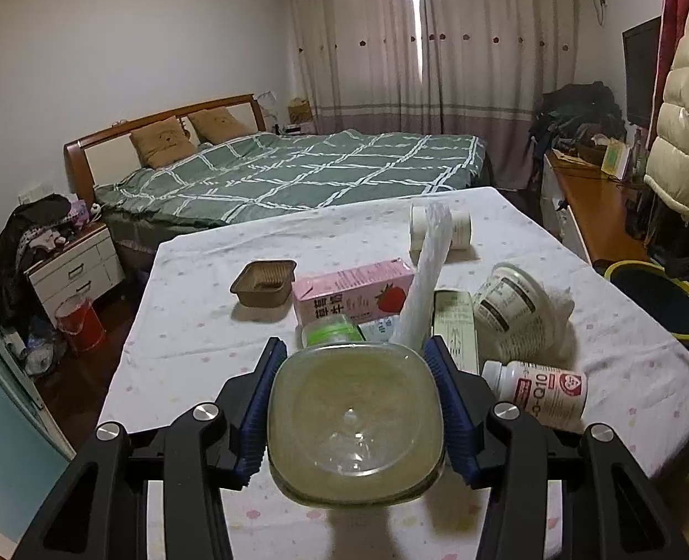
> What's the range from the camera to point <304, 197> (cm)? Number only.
131.5
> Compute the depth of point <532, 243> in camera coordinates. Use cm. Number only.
46.6
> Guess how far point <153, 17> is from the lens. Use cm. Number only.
172.6
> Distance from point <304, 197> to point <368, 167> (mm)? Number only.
452
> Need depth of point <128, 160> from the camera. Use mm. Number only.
1895
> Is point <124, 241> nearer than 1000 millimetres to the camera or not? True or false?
false
